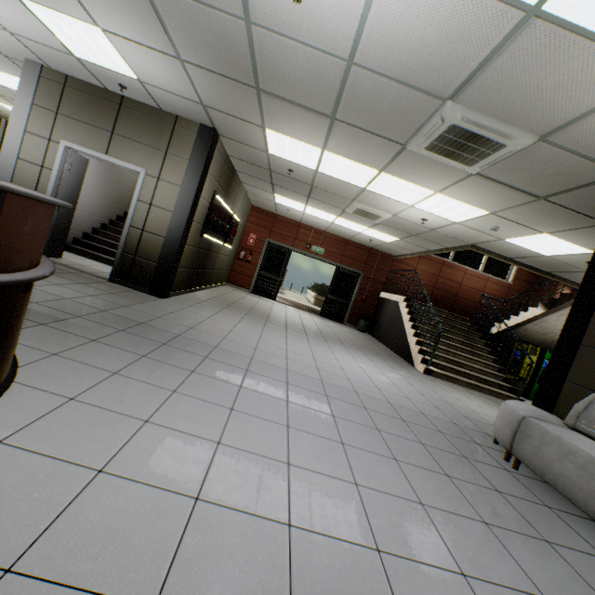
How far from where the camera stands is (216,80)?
3850 millimetres

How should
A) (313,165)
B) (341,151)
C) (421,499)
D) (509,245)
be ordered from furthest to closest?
1. (509,245)
2. (313,165)
3. (341,151)
4. (421,499)

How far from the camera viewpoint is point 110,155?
5418mm

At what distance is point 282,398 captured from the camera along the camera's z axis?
121 inches

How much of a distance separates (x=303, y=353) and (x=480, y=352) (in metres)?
6.08

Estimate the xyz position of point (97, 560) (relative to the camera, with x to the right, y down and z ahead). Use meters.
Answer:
(-0.75, 0.98, 1.11)

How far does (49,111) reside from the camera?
5312 millimetres

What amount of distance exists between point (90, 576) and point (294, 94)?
431 centimetres

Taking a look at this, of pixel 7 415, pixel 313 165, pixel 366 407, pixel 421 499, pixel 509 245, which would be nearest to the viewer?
pixel 7 415

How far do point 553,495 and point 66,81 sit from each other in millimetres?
9145

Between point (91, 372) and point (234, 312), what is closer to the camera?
point (91, 372)

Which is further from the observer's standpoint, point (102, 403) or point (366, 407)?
point (366, 407)

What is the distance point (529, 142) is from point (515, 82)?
0.81 metres

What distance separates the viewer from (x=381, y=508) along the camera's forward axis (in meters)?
1.93

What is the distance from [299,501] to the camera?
5.72ft

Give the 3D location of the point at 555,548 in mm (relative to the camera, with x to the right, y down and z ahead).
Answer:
(1846, 1800, 2129)

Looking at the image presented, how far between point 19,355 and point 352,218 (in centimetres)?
760

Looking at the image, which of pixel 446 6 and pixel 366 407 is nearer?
pixel 446 6

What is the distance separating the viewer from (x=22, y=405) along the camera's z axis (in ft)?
5.73

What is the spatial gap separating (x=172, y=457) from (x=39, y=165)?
631cm

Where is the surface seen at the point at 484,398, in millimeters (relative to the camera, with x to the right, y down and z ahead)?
(4285, 2307, 6805)

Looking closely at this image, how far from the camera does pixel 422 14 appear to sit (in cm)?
212

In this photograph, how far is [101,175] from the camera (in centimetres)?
766
